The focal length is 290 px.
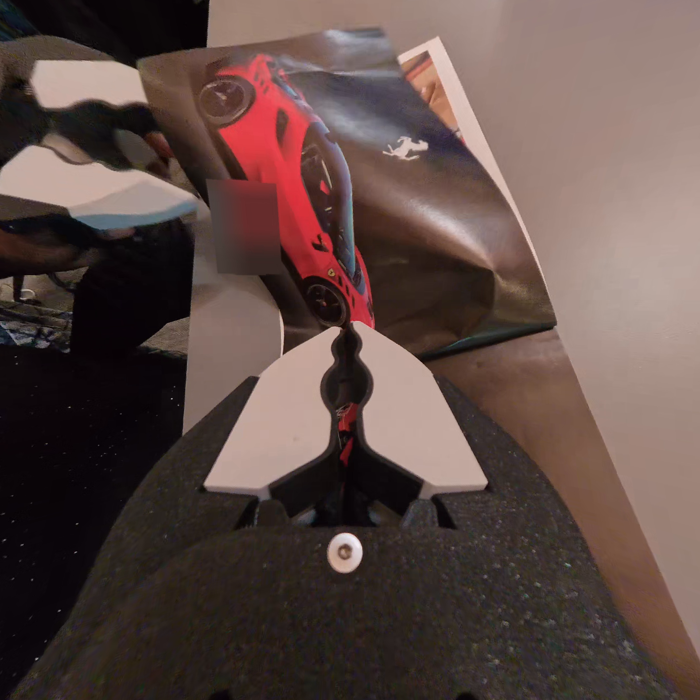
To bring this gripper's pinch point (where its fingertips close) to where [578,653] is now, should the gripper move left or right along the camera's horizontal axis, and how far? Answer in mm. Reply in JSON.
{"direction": "right", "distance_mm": 32}

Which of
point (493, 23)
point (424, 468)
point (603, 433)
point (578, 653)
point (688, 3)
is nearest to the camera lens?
point (578, 653)

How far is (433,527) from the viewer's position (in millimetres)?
56

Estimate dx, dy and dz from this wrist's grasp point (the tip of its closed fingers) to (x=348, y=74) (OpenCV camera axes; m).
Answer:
(0.000, -0.142, 0.018)

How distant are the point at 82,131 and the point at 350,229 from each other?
0.487 feet

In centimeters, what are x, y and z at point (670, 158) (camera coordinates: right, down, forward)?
(12.7, -7.6, 11.6)

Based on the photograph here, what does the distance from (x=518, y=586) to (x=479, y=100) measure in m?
0.20

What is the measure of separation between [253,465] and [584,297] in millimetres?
135

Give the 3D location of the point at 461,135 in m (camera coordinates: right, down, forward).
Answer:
(0.058, -0.111, 0.152)

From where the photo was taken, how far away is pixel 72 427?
0.686ft

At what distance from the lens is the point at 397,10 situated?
18.8 cm

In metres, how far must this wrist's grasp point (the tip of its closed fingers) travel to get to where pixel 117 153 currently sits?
0.17

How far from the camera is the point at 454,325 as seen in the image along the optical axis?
131mm

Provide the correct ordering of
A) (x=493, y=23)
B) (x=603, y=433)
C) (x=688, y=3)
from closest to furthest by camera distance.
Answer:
(x=603, y=433) → (x=688, y=3) → (x=493, y=23)

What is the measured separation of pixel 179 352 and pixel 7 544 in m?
0.20

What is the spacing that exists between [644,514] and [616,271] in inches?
3.45

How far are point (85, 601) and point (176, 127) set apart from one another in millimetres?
170

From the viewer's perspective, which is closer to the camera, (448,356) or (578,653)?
(578,653)

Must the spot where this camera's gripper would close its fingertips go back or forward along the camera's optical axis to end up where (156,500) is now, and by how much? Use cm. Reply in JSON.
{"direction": "back", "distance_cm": 8.3}

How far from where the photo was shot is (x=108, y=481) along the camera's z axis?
0.664 feet

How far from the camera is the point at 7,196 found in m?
0.14

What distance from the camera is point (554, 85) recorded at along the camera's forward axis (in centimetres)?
14.0

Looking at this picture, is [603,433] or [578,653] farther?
[603,433]

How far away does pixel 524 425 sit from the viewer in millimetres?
115

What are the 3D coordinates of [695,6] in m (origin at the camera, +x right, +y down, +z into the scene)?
(0.147, -0.146, 0.125)

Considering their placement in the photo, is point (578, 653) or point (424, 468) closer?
point (578, 653)

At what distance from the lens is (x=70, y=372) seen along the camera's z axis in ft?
0.78
